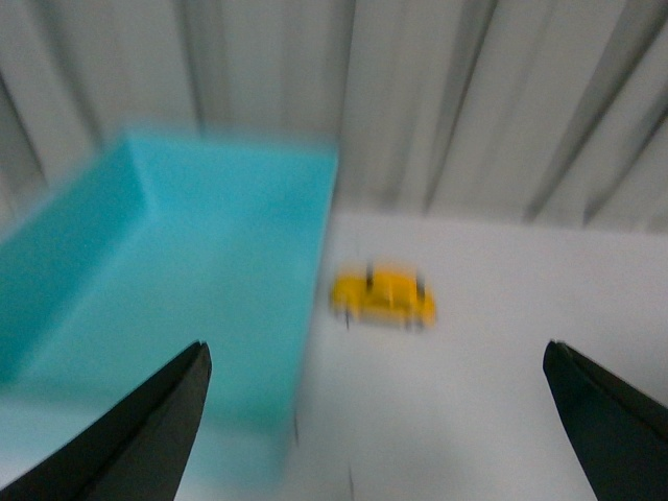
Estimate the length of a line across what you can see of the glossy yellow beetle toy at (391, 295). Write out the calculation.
True span ≈ 9.9 cm
Opposite edges: (331, 291), (433, 298)
Span in pixels = √((433 − 331)² + (298 − 291)²) = 102 px
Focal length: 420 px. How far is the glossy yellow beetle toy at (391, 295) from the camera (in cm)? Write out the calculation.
Distance from the camera = focal length × true span / span in pixels = 420 × 9.9 / 102 = 40.8 cm
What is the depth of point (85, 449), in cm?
6.6
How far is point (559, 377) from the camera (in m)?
0.10
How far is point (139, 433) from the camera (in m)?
0.07
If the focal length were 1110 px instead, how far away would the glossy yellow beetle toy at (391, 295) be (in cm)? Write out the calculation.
Distance from the camera = focal length × true span / span in pixels = 1110 × 9.9 / 102 = 107.7 cm
